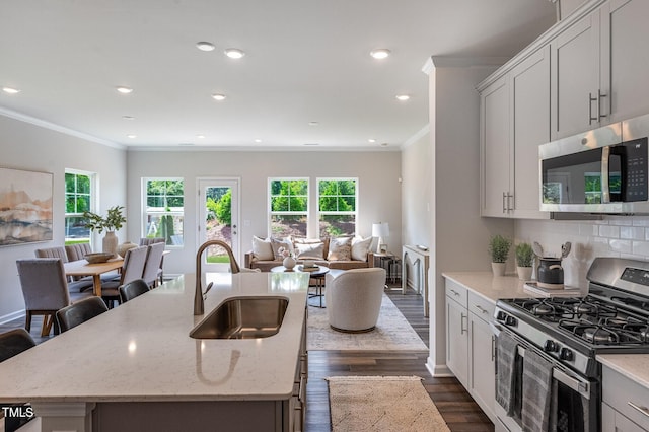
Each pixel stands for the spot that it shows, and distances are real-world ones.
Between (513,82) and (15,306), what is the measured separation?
628 centimetres

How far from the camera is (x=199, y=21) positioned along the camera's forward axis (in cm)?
253

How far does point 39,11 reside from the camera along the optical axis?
240cm

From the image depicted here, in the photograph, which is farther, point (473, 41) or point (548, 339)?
point (473, 41)

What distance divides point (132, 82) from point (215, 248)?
461cm

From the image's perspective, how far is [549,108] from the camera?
2.31 metres

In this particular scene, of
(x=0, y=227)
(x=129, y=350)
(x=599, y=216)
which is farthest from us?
(x=0, y=227)

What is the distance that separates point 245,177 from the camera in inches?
304

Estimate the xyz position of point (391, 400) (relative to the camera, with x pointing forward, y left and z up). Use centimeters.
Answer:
(282, -50, -137)

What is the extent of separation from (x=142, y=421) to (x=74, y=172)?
6306 millimetres

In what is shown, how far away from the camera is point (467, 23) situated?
260 cm

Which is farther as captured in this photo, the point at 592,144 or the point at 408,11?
the point at 408,11

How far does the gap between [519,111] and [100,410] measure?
282cm

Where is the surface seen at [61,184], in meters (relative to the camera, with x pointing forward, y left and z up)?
(5.74, 3.98, 0.48)

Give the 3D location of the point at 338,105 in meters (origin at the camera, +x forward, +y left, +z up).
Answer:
(4.61, -0.17, 1.34)

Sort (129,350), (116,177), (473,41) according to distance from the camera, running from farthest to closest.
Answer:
1. (116,177)
2. (473,41)
3. (129,350)

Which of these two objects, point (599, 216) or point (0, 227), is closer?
point (599, 216)

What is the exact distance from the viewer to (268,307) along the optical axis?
225 centimetres

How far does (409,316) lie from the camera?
16.5 ft

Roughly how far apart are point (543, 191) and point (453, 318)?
1.25m

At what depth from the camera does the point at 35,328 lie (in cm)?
453

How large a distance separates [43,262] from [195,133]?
10.3ft

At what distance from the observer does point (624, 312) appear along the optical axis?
189cm
